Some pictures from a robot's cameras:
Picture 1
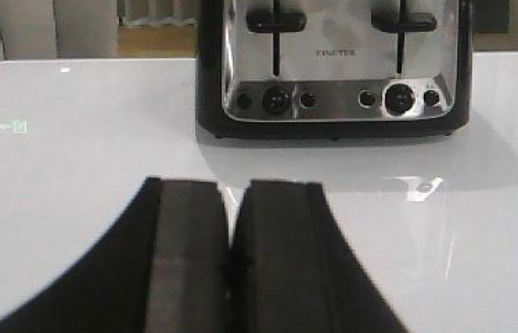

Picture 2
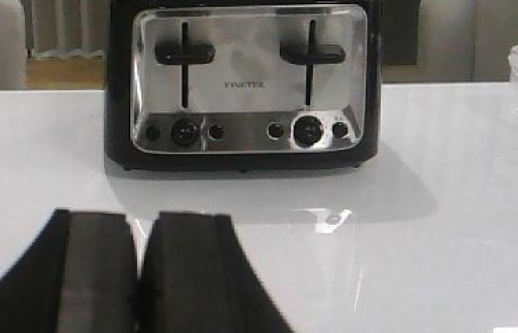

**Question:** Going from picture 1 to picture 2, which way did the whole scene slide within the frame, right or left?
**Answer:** left

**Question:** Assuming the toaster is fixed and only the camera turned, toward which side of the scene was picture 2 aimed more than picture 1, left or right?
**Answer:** right

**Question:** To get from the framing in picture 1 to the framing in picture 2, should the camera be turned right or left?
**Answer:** right

